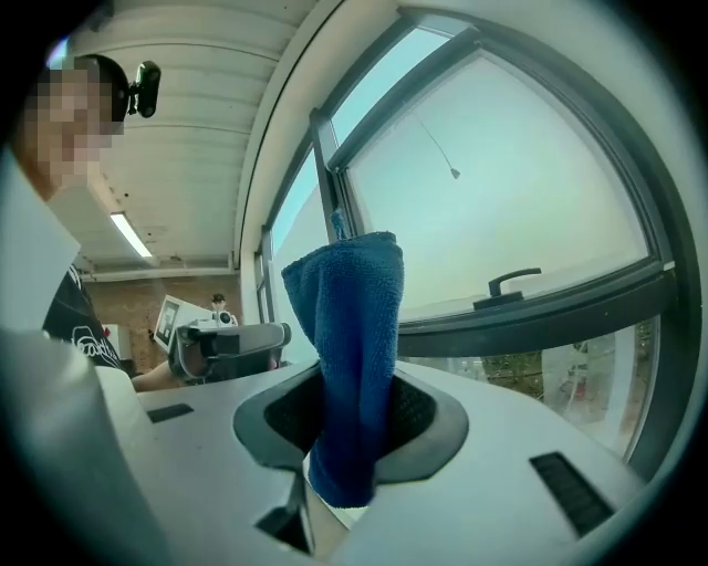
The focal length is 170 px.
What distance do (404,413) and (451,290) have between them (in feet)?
1.660

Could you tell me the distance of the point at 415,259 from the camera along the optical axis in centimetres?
58.7

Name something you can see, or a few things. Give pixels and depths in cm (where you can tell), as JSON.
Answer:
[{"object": "cloth", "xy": [352, 331], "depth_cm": 7.7}, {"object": "glass", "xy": [499, 199]}]

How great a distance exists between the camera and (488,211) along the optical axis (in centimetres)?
38.6

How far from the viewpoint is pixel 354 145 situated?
699 millimetres

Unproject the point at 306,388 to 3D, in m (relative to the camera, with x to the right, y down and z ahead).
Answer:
(-0.024, 0.054, 0.072)

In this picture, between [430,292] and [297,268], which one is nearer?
[297,268]

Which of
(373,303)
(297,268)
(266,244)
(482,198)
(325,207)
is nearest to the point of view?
(373,303)

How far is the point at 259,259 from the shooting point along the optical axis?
278.8 cm

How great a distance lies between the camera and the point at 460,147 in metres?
0.413

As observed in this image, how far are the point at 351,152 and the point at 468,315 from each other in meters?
0.876

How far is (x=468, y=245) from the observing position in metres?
0.441

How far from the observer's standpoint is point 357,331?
7.7 cm

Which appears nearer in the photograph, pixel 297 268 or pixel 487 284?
pixel 297 268

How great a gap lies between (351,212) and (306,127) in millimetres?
988

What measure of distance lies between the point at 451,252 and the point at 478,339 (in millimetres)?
273

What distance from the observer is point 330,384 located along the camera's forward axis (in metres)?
0.077

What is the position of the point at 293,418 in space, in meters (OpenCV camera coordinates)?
(-0.028, 0.064, 0.061)
